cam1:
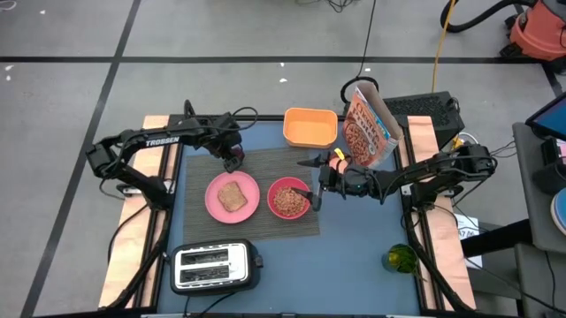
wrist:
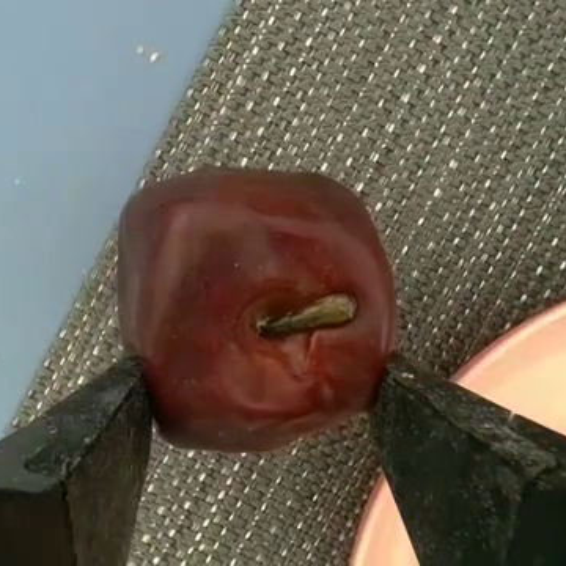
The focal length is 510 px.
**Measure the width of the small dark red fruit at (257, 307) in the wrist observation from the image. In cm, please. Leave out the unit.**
5.1

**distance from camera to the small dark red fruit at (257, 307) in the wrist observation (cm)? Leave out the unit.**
8.8

